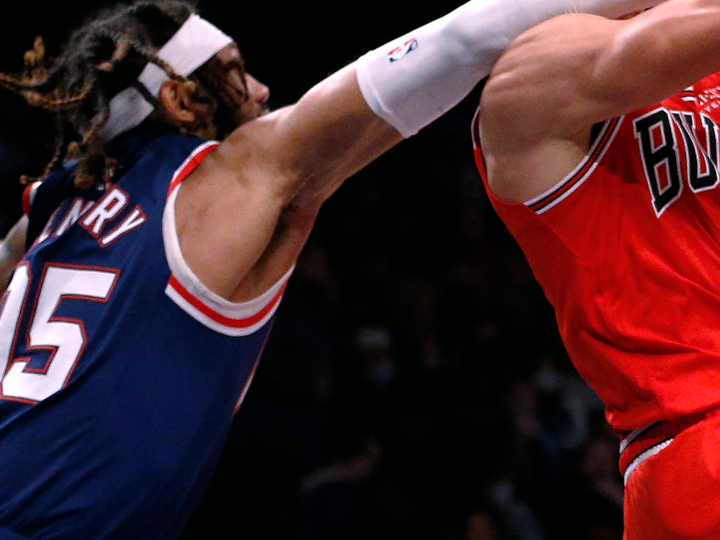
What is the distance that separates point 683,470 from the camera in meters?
3.05

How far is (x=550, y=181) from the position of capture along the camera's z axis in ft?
10.7

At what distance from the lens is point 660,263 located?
3.21 meters

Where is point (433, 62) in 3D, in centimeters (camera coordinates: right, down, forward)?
(14, -39, 316)

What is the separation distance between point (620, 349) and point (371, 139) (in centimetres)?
62

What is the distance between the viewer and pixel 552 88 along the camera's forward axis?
3.10m

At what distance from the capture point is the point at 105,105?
3.38m

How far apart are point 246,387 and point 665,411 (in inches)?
31.9

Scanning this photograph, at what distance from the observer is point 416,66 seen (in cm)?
315

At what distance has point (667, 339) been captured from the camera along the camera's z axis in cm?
316

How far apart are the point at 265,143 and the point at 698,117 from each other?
90 cm

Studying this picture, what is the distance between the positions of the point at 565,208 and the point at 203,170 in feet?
2.30

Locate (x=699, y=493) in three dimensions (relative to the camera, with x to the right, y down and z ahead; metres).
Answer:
(0.61, 0.40, 3.00)

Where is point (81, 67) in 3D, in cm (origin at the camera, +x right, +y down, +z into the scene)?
(-56, -41, 345)

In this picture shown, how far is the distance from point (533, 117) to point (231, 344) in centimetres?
70

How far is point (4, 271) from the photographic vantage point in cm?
385

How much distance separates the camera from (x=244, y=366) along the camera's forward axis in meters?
3.21

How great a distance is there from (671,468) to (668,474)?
0.04 ft
